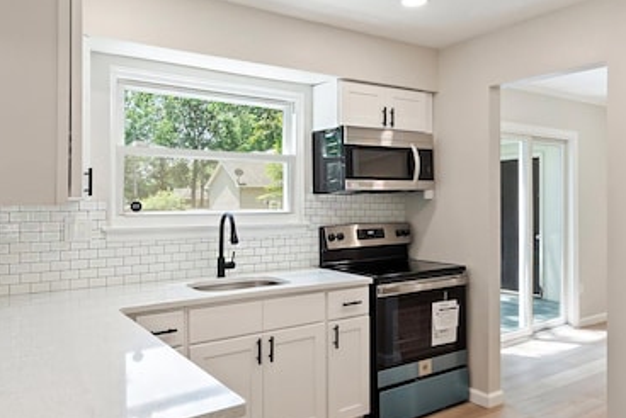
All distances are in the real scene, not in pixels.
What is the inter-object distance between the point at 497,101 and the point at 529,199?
204cm

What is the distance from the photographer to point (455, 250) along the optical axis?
3.62m

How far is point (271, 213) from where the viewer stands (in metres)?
3.52

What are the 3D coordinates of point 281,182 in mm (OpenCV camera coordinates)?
(-199, -175, 3614)

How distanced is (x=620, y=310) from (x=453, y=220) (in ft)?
4.20

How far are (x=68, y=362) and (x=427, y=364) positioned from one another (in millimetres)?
2313

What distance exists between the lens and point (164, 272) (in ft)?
10.2

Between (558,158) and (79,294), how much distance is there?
4.74 m

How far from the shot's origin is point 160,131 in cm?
322

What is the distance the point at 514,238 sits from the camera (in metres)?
5.19

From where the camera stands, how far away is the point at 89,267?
2906mm

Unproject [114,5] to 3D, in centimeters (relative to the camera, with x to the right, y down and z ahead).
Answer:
(-94, -98, 269)

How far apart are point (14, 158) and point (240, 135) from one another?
242cm

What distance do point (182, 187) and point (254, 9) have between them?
43.8 inches

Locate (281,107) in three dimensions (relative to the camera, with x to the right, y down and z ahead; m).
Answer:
(-0.20, -0.68, 3.62)

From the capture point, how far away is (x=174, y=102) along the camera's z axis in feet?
10.7

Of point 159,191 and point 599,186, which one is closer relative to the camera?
point 159,191

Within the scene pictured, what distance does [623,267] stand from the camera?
260 cm

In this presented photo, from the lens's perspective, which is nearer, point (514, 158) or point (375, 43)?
point (375, 43)

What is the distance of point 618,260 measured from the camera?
2623 mm

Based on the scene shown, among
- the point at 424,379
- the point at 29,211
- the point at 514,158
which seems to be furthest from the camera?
the point at 514,158

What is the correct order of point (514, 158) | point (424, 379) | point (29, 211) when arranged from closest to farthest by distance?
point (29, 211) < point (424, 379) < point (514, 158)

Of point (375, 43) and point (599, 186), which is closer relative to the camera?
point (375, 43)
